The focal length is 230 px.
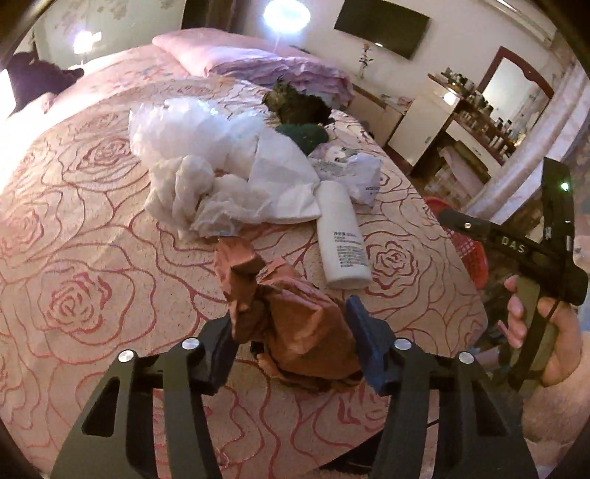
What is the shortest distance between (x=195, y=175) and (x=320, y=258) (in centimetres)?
11.1

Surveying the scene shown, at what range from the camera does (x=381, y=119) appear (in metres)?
1.492

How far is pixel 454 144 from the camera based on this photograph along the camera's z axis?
133.2 cm

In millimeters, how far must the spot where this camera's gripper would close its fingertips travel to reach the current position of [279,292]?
40

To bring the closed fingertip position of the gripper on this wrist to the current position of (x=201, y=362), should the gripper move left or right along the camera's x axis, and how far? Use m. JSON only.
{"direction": "left", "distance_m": 0.033}

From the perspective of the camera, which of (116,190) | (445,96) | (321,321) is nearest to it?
(321,321)

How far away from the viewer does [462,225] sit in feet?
0.550

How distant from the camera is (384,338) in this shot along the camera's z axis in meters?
0.082

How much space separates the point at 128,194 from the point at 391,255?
0.820 ft

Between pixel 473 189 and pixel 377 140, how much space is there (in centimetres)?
86.2

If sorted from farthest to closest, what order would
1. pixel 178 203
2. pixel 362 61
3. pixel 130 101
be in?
pixel 362 61 → pixel 130 101 → pixel 178 203

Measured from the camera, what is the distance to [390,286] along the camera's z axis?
187mm

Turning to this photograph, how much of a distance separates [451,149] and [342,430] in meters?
1.911

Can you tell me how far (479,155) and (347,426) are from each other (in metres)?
1.688

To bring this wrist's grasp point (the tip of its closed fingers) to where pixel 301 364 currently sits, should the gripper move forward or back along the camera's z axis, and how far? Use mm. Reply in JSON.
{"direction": "back", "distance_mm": 37}

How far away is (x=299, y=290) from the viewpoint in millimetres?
101

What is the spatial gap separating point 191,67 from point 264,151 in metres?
0.859

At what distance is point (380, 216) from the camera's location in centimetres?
23.6

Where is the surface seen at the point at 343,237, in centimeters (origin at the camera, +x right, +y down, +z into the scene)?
(3.7, -0.6, 17.2)

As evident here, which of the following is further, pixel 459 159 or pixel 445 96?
pixel 459 159

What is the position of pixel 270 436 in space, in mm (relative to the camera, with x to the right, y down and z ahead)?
(-14, 113, 98)

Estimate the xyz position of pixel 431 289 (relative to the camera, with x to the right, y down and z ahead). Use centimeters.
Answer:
(14.1, 4.5, 20.1)

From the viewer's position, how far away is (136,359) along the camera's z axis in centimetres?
6.1

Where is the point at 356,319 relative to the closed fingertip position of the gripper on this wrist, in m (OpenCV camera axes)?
(0.028, -0.001, -0.033)

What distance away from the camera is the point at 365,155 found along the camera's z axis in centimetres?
21.9

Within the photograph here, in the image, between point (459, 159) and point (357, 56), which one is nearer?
point (459, 159)
